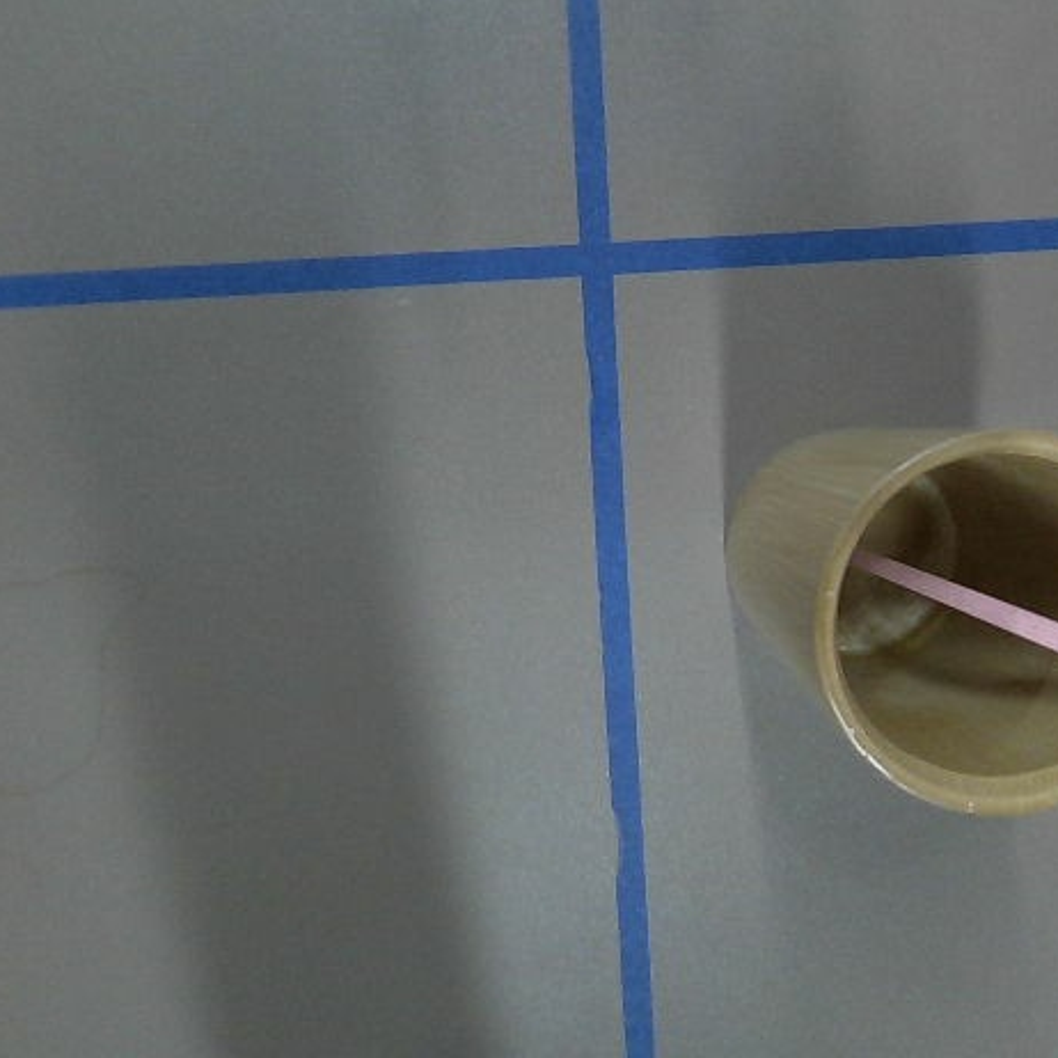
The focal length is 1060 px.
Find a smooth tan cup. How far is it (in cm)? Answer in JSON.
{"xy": [972, 715], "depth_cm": 26.8}
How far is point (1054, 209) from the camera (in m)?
0.336
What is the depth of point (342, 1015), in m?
0.356
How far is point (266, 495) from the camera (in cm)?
33.7
